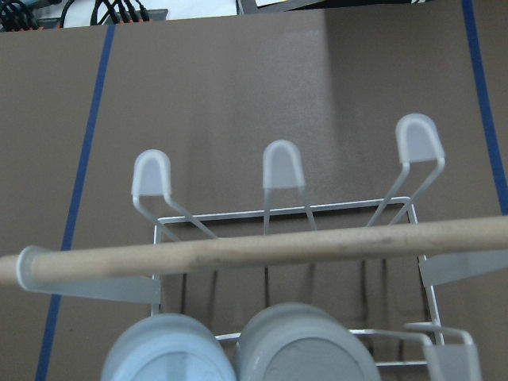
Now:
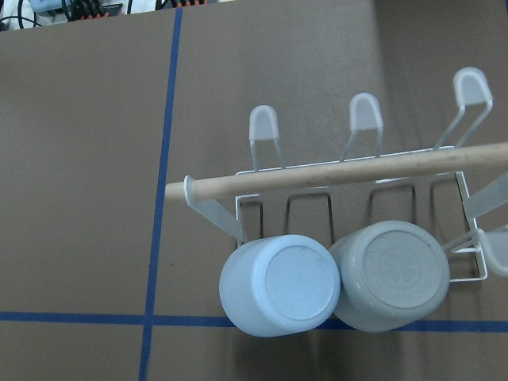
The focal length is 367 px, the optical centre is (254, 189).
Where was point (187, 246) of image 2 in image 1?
[93, 307]
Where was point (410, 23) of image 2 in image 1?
[365, 55]
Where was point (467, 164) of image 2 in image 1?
[408, 250]
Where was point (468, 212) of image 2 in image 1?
[425, 277]
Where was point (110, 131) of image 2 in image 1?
[17, 162]
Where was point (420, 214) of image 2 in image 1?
[370, 276]
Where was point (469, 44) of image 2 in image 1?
[428, 81]
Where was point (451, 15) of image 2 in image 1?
[409, 48]
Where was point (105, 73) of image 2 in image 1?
[19, 94]
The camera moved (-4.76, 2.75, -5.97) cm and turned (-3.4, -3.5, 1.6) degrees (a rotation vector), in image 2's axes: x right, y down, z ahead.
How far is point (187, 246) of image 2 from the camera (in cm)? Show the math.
Match in image 1: (93, 307)
Lens distortion: small
Without the rotation = (93, 307) rotated by (3.4, 3.5, -1.6) degrees = (124, 285)
Shift in x = 124 − 187 = -63 px
Pixels from centre = 124 − 254 = -130 px
Depth = (focal length × move right − pixels from centre × move ahead) / shift = (367 × (-4.76) − (-130) × (-5.97)) / (-63) = (-1746.92 − 776.1) / (-63) = -2523.02 / (-63) = 40.0 cm
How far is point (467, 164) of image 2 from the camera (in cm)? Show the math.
Match in image 1: (408, 250)
Lens distortion: small
Without the rotation = (408, 250) rotated by (3.4, 3.5, -1.6) degrees = (435, 224)
Shift in y = 224 − 164 = 60 px
Pixels from centre = 224 − 189 = 35 px
Depth = (focal length × move down − pixels from centre × move ahead) / shift = (367 × 2.75 − 35 × (-5.97)) / 60 = (1009.25 − (-208.95)) / 60 = 1218.2 / 60 = 20.3 cm
